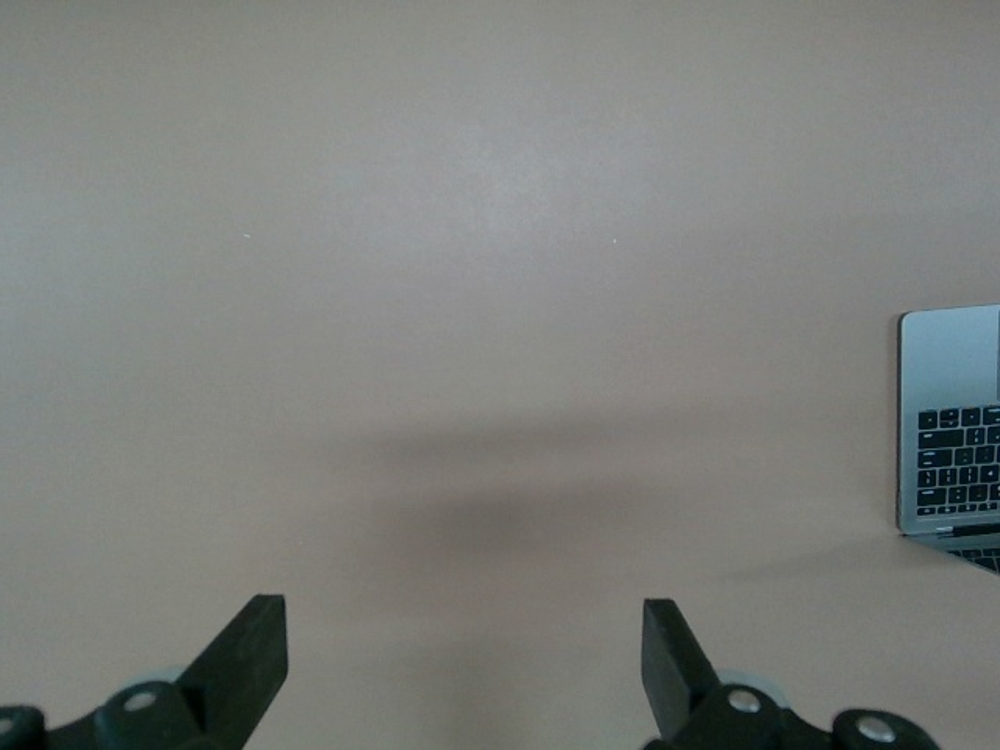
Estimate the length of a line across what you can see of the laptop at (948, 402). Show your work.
True size ≈ 22.9 cm
Endpoints: (948, 310), (948, 552)
Apparent size = 552 - 310 = 242 px
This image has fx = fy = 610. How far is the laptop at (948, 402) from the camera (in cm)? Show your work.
Distance = focal length · true size / apparent size = 610 · 22.9 / 242 = 57.7 cm
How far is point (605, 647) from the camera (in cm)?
59.5
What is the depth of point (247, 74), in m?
0.525
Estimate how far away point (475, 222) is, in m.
0.540
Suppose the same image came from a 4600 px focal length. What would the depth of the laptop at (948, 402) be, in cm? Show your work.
Distance = focal length · true size / apparent size = 4600 · 22.9 / 242 = 435.3 cm
